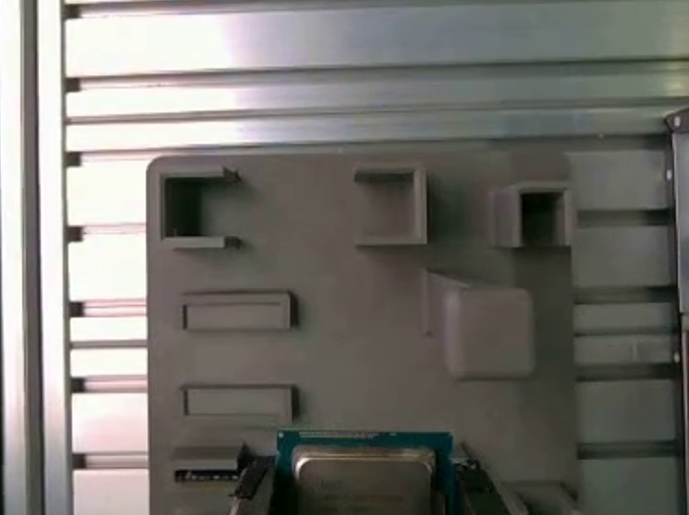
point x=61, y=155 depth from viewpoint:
0.381 m
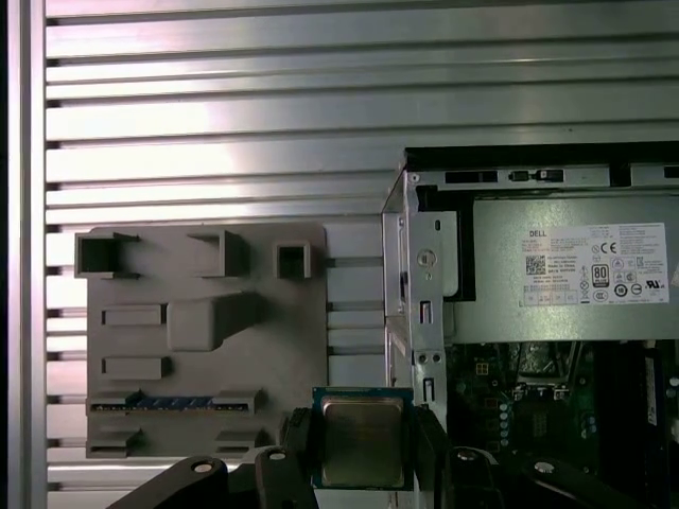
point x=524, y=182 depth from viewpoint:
0.214 m
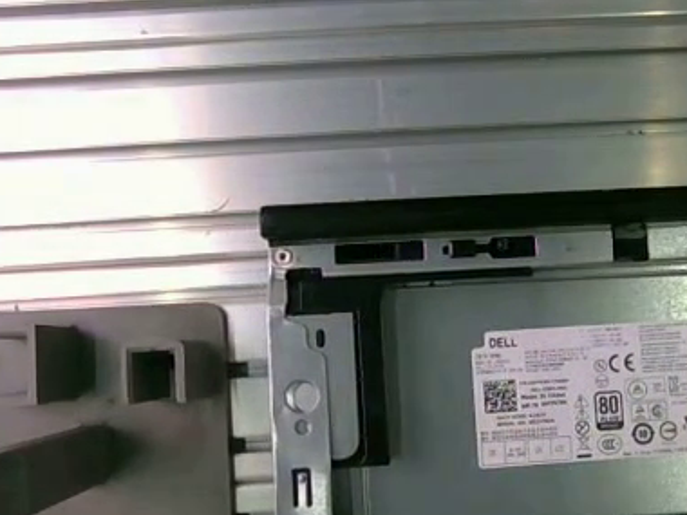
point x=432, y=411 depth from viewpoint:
0.218 m
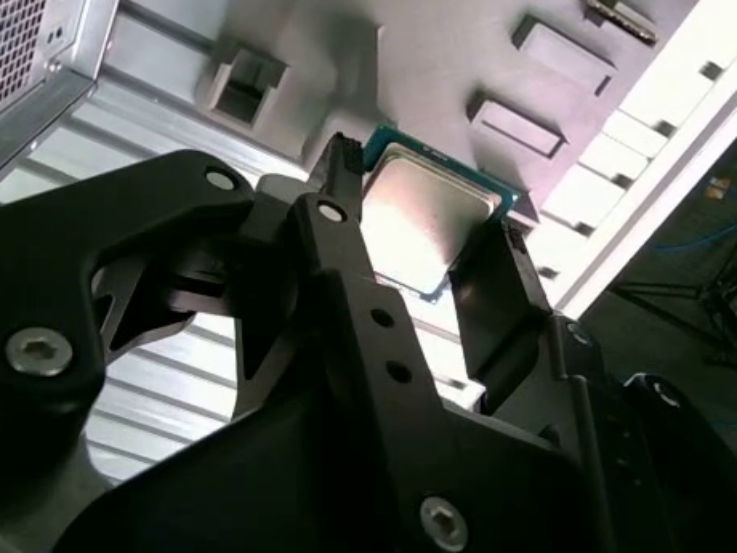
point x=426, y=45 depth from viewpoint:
0.340 m
